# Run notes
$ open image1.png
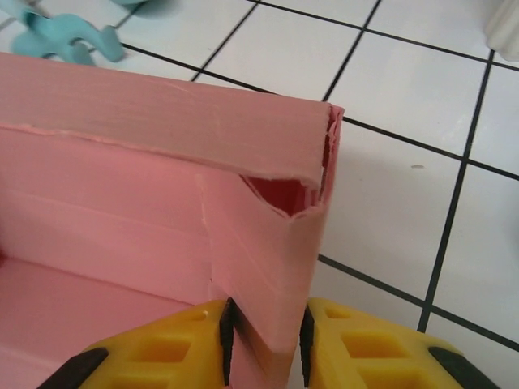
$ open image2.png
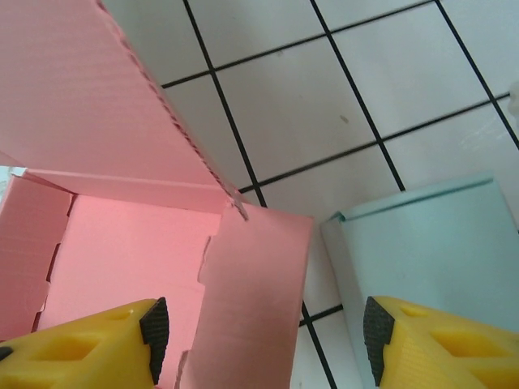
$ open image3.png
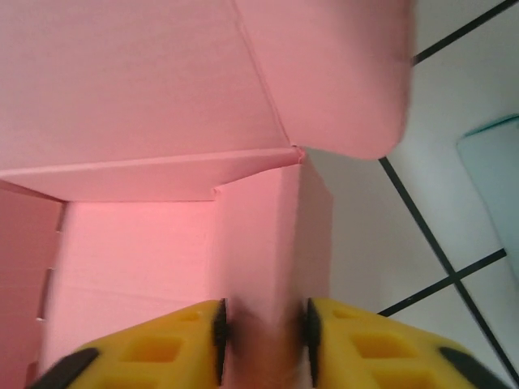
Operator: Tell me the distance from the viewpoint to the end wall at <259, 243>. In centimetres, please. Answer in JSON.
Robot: {"value_cm": 9}
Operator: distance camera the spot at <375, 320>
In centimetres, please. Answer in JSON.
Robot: {"value_cm": 8}
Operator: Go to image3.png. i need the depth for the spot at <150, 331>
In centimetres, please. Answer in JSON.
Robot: {"value_cm": 7}
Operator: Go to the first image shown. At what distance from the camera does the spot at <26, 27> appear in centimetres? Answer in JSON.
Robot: {"value_cm": 27}
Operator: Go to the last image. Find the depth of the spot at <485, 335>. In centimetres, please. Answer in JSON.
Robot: {"value_cm": 15}
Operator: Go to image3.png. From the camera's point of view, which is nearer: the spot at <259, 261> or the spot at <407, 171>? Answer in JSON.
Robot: {"value": "spot at <259, 261>"}
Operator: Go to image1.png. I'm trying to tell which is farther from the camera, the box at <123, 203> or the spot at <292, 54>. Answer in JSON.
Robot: {"value": "spot at <292, 54>"}
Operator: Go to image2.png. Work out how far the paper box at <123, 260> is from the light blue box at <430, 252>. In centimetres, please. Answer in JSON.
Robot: {"value_cm": 20}
